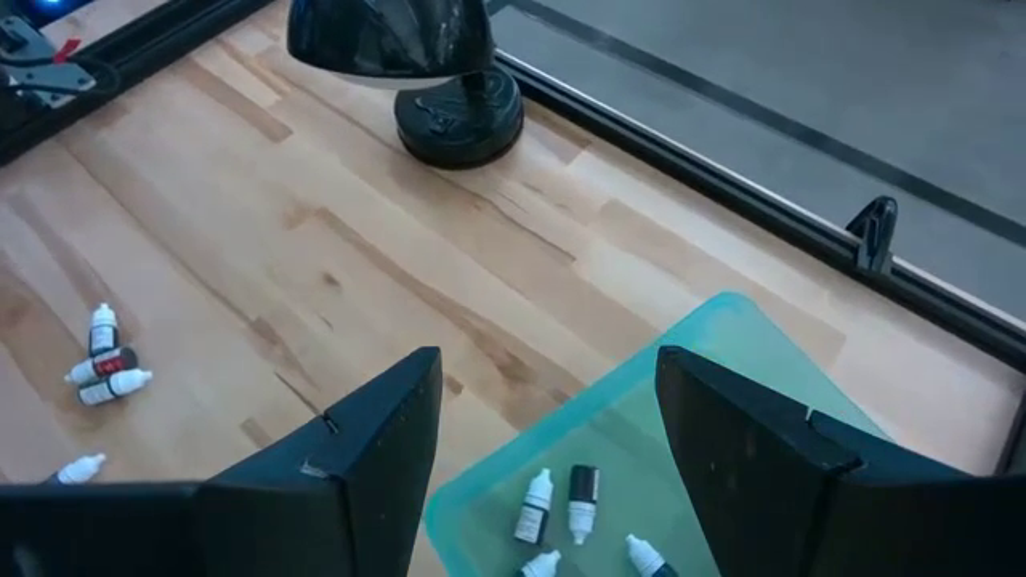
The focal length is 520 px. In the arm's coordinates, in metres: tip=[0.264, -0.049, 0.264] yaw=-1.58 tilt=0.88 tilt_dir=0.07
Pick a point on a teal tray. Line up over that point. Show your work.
Teal tray: pixel (603, 433)
Spot straight below the gripper: (564, 517)
Error right in the image ≈ 0.030 m
Error up in the image ≈ 0.055 m
Image right, in the arm's axes = (cos(yaw), sin(yaw)) = (cos(-1.58), sin(-1.58)) = (-0.009, -1.000)
Image up, in the arm's axes = (-sin(yaw), cos(yaw)) = (1.000, -0.009)
Move = error right × image right + error up × image up = 0.030 × (-0.009, -1.000) + 0.055 × (1.000, -0.009) = (0.055, -0.030) m
New position = tip + move = (0.264, -0.049) + (0.055, -0.030) = (0.319, -0.079) m
Length of the move = √(0.055² + (-0.030)²) = 0.063 m
Lined up to begin with (within 0.02 m)? 0.063 ≥ 0.02, so no
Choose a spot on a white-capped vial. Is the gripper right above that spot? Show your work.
White-capped vial: pixel (533, 521)
Spot straight below the gripper: (564, 517)
Error right in the image ≈ -0.021 m
Error up in the image ≈ -0.004 m
Image right, in the arm's axes = (cos(yaw), sin(yaw)) = (cos(-1.58), sin(-1.58)) = (-0.009, -1.000)
Image up, in the arm's axes = (-sin(yaw), cos(yaw)) = (1.000, -0.009)
Move = error right × image right + error up × image up = -0.021 × (-0.009, -1.000) + (-0.004) × (1.000, -0.009) = (-0.004, 0.021) m
New position = tip + move = (0.264, -0.049) + (-0.004, 0.021) = (0.260, -0.028) m
Length of the move = √((-0.004)² + 0.021²) = 0.021 m
Lined up (within 0.02 m)? 0.021 ≥ 0.02, so no
